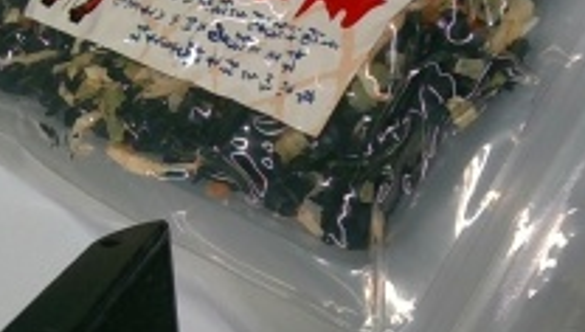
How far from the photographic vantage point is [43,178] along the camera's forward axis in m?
0.182

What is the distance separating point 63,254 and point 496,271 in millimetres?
111

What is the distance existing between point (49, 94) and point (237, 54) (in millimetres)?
59

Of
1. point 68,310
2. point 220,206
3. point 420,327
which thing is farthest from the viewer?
point 220,206

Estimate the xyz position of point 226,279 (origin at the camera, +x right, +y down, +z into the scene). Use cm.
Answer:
(-1.5, 2.6, 14.1)

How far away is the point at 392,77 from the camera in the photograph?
5.01 inches

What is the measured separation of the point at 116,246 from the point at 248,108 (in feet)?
0.181

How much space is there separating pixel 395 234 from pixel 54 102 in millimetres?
102

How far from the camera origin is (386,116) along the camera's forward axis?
0.123 meters

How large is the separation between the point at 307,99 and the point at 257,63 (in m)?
0.018

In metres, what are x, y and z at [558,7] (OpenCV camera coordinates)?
(0.064, -0.038, 0.145)

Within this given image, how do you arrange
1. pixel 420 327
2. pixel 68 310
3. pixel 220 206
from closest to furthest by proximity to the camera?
pixel 68 310
pixel 420 327
pixel 220 206

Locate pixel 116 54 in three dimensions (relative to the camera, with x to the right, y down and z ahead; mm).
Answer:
(-46, -29, 166)

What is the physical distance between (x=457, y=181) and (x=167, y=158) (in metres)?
0.065

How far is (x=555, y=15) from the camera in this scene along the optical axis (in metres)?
0.144

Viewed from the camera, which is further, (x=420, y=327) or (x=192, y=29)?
(x=192, y=29)

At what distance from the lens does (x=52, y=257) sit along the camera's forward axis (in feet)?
0.542

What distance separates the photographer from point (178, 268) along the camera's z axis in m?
0.147

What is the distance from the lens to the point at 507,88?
0.120m

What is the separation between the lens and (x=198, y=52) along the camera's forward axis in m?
0.152

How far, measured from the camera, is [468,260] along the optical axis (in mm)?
120

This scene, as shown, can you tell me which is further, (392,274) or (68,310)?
(392,274)
